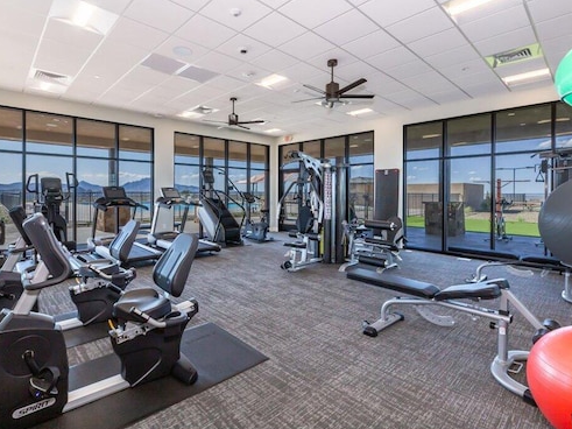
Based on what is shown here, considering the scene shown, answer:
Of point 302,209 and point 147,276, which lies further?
point 302,209

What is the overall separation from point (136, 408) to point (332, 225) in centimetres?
498

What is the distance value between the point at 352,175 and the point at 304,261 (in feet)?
15.6

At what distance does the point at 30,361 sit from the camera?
1.65 meters

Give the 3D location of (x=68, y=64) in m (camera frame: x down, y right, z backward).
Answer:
(-2.45, -3.57, -4.75)

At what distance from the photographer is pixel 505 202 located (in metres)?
7.71

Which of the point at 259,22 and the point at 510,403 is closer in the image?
the point at 510,403

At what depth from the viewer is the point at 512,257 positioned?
705 centimetres

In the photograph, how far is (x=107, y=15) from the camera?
353 cm

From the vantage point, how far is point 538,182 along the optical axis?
21.8ft

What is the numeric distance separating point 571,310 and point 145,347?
484 cm

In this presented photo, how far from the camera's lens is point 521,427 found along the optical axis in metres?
2.04

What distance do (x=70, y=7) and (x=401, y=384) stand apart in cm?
497

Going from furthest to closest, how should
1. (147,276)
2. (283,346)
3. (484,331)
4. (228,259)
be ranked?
(228,259)
(147,276)
(484,331)
(283,346)

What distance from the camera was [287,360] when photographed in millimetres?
2644

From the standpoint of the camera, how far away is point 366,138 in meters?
9.54

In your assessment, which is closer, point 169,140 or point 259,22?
point 259,22

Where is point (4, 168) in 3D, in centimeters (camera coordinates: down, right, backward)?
(-96, -590, -597)

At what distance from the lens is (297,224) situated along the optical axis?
6871mm

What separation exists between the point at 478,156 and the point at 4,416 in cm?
870

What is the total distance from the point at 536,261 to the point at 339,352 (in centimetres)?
286

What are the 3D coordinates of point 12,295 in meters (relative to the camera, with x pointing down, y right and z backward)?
(0.68, -2.29, -2.41)

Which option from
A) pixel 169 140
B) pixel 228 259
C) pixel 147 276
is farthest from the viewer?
pixel 169 140
